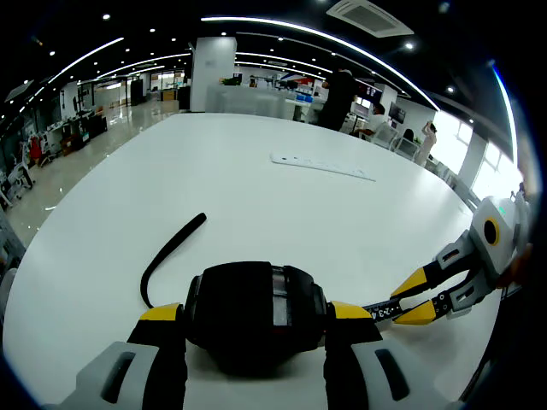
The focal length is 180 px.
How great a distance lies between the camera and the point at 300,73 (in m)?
4.662

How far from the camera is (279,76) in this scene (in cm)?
475.5

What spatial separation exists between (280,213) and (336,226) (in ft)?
0.276

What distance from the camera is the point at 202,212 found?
0.754ft

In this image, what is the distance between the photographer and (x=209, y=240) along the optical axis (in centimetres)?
19.7

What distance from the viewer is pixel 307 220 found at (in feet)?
0.815

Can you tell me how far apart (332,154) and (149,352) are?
595 mm

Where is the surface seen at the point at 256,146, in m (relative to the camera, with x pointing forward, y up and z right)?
(0.444, 0.183, -0.013)

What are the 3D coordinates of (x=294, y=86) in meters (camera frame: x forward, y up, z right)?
(4.327, 3.903, 0.979)

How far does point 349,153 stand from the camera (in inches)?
22.65

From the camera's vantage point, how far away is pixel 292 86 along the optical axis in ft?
14.170

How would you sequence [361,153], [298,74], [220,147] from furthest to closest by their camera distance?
1. [298,74]
2. [361,153]
3. [220,147]

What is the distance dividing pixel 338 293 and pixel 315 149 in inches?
18.36

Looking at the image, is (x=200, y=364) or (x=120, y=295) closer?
(x=200, y=364)

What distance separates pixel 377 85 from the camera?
397.8 cm

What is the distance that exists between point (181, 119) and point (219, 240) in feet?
2.294

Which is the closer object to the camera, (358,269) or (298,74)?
(358,269)
